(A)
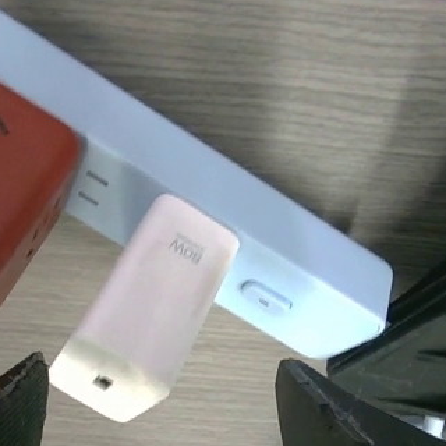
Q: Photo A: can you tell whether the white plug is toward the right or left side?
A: left
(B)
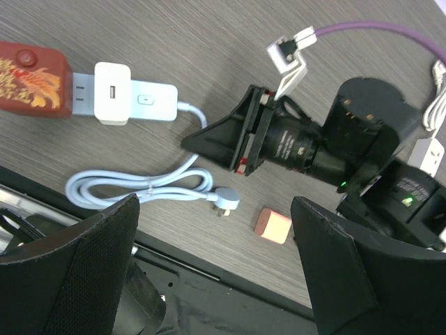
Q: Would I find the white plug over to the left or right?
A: left
